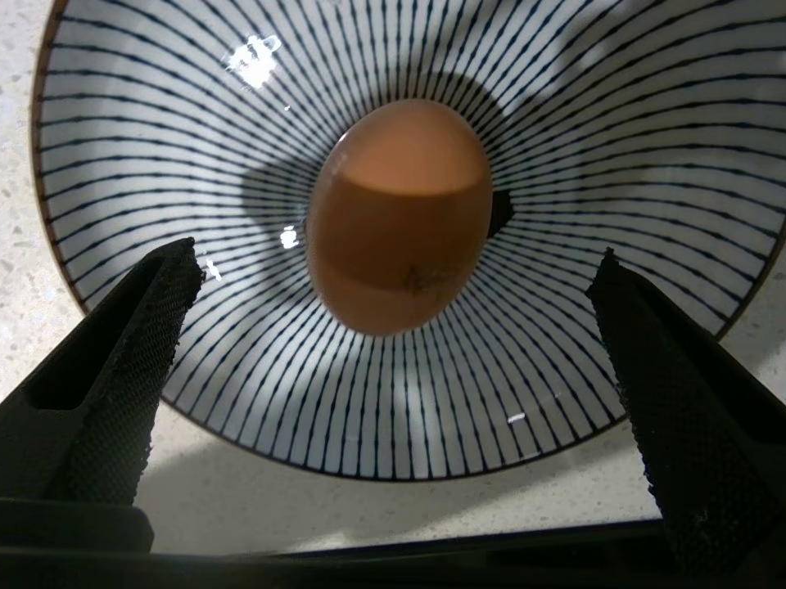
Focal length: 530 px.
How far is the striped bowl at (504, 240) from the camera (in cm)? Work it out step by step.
True size ≈ 18.5 cm
Opposite edges: (51, 240), (780, 240)
Size in the image = 780 - 51 = 729 px
Depth = focal length × true size / size in the image = 530 × 18.5 / 729 = 13.4 cm
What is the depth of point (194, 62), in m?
0.13
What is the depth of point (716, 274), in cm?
14.2
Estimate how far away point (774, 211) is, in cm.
12.7
